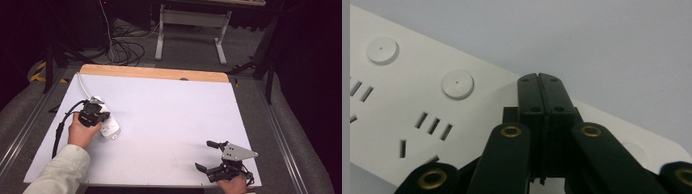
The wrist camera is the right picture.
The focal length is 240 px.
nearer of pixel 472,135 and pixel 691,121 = pixel 472,135
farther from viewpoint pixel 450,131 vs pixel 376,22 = pixel 376,22
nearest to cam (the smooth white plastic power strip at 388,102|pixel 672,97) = smooth white plastic power strip at 388,102
